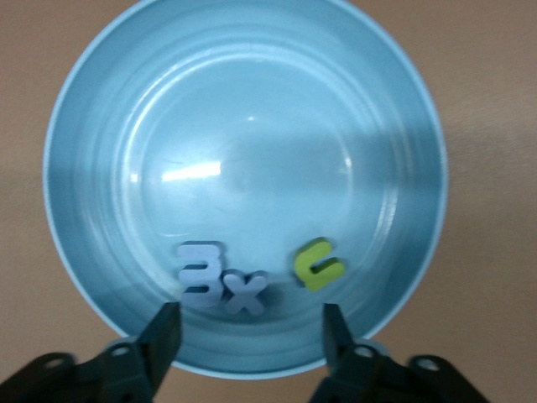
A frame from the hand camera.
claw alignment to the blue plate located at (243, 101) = 5 millimeters left; 117 millimeters up.
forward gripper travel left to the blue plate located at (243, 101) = 21 millimeters.
